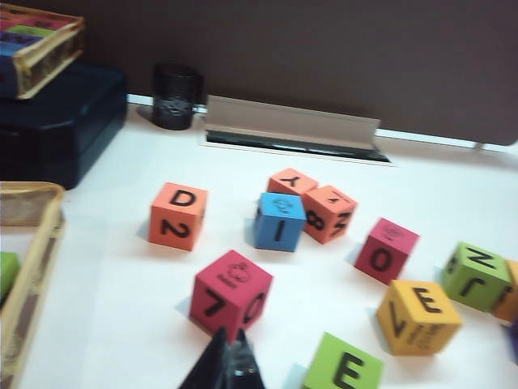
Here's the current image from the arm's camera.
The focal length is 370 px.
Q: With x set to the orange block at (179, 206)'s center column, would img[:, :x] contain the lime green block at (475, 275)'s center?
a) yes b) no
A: b
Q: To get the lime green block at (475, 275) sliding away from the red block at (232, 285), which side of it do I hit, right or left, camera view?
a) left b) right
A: a
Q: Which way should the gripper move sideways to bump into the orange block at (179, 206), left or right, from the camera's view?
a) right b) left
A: b
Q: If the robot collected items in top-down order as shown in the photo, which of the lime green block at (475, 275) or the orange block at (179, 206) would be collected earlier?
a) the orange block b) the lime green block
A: a
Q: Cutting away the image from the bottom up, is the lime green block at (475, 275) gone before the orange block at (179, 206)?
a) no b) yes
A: b
